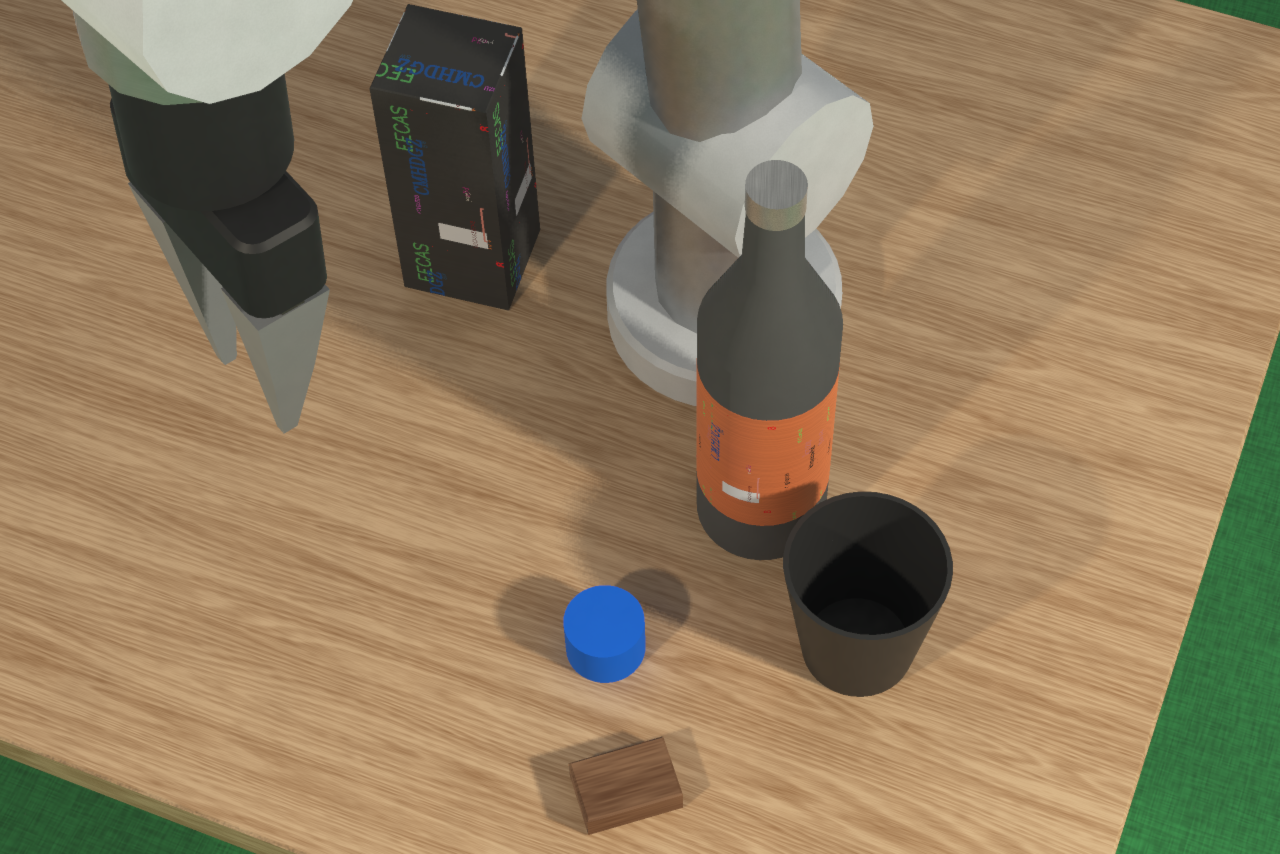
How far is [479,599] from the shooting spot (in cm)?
135.7

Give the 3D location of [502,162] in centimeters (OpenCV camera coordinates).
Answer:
(-7.9, -15.2, 136.4)

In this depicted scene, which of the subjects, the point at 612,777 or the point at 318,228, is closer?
the point at 318,228

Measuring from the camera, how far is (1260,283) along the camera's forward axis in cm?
146.5

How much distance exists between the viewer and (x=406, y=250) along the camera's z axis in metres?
1.44

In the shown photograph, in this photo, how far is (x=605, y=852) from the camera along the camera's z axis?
4.177ft

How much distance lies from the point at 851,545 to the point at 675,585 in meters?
0.11

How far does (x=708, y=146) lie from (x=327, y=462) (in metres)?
0.32

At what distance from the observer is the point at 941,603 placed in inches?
48.91

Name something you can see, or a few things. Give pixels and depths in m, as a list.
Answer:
- block [626, 785]: 1.273 m
- box [458, 154]: 1.344 m

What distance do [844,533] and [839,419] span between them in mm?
133

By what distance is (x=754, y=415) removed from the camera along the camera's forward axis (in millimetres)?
1238

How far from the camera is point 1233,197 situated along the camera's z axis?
1501mm

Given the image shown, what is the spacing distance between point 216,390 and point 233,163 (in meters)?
0.51

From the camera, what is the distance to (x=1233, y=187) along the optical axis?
1.51m

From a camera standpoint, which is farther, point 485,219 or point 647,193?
point 647,193

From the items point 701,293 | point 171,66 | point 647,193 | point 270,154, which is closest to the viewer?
point 171,66

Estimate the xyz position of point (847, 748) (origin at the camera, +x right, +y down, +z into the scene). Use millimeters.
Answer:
(114, 177, 1303)
